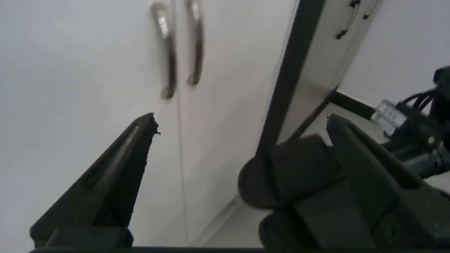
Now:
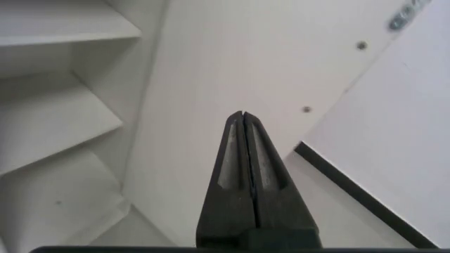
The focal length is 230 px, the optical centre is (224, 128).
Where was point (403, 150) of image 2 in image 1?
out of view
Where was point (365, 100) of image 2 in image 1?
out of view
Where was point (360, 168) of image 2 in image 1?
out of view
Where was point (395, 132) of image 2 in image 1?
out of view
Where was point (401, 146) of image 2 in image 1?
out of view
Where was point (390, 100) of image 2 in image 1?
out of view
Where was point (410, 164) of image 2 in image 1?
out of view
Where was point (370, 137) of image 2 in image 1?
out of view
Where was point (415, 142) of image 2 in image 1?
out of view
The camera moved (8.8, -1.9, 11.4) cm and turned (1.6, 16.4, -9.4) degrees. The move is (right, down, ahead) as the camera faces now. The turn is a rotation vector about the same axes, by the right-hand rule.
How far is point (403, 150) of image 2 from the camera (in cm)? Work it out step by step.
In image 1: out of view, so can't triangulate
Estimated depth ≈ 87.4 cm
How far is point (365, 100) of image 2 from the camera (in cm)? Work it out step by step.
In image 1: out of view, so can't triangulate
Estimated depth ≈ 90.9 cm
